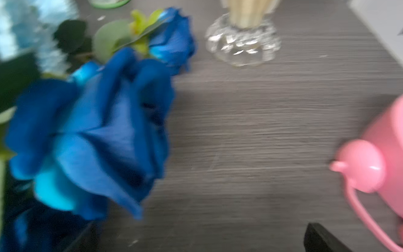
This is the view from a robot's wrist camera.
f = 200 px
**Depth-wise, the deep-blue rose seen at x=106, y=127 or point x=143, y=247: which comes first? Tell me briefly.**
The deep-blue rose seen at x=106, y=127.

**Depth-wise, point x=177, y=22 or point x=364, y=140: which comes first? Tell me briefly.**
Point x=364, y=140.

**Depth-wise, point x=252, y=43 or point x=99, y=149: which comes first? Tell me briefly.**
Point x=99, y=149.

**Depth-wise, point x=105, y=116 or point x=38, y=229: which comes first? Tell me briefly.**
Point x=105, y=116.

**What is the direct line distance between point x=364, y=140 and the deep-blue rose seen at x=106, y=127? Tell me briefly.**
Best guess: 7.3 inches.

